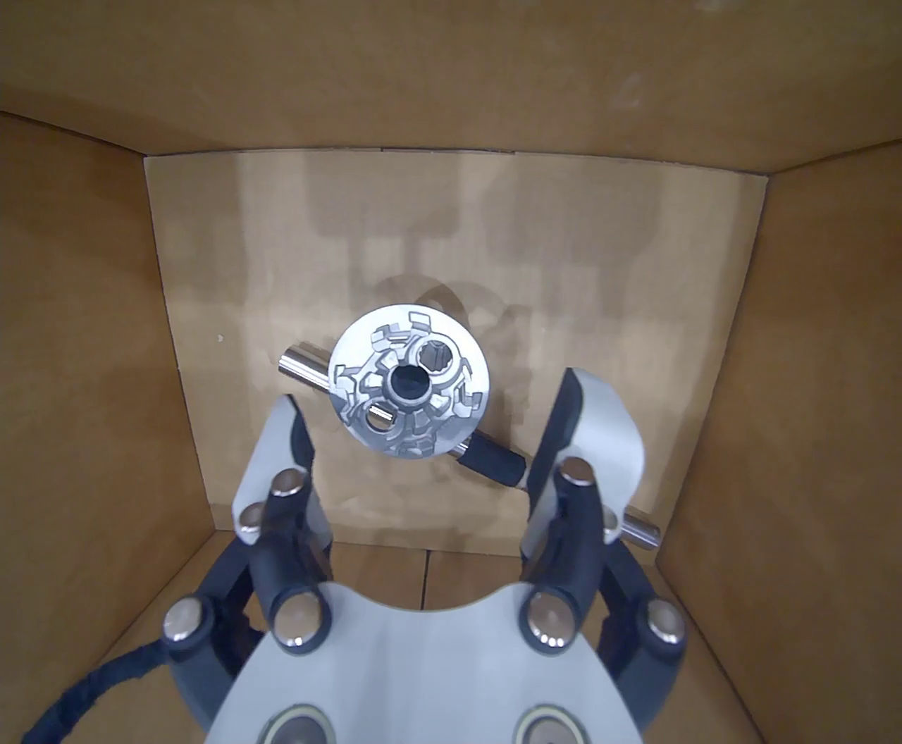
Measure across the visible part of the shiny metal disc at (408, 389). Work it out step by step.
Physical span ≈ 5.7 cm
Endpoints: (408, 304), (408, 458)
Span in pixels = 458 - 304 = 154 px
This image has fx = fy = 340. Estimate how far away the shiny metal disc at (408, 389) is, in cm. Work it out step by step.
Distance = focal length · physical span / span in pixels = 340 · 5.7 / 154 = 12.6 cm
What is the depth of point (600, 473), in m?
0.08
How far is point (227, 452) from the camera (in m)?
0.20
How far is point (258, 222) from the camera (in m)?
0.15
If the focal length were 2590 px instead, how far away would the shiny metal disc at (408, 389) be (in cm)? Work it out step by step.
Distance = focal length · physical span / span in pixels = 2590 · 5.7 / 154 = 95.9 cm
